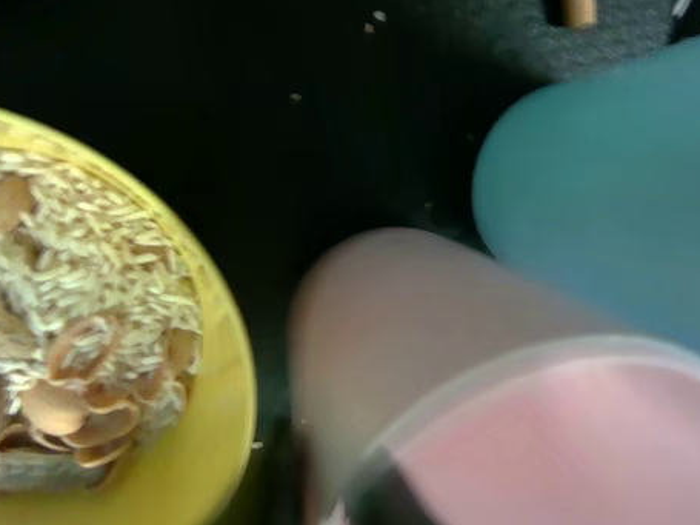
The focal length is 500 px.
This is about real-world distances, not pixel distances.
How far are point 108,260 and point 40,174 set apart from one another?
0.03m

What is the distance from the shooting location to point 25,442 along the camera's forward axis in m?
0.13

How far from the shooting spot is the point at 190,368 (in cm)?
13.6

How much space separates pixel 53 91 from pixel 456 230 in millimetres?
119

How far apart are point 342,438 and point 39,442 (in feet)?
0.33

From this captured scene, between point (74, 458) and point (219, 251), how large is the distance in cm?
6.8

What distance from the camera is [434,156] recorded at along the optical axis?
0.498ft

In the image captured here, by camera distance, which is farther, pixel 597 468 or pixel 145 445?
pixel 145 445

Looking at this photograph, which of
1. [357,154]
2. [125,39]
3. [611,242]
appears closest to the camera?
[611,242]

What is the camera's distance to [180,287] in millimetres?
131

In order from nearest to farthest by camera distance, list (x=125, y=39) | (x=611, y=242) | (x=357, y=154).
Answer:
(x=611, y=242)
(x=125, y=39)
(x=357, y=154)

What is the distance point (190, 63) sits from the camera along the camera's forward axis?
0.13 meters

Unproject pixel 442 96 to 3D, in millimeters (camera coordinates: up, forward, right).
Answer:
(49, 147, 27)

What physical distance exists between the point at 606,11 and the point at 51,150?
158mm

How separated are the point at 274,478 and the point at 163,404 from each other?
0.08 meters

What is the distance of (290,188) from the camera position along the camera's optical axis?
144 mm

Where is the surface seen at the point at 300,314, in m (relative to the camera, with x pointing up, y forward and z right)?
(-0.015, 0.141, -0.014)

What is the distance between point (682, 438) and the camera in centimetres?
10.1

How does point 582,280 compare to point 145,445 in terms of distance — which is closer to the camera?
point 582,280

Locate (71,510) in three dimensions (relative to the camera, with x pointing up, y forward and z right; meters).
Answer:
(-0.068, 0.132, -0.076)

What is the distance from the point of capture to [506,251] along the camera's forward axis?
139mm

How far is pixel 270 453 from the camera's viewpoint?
75mm

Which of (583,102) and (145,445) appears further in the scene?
(145,445)
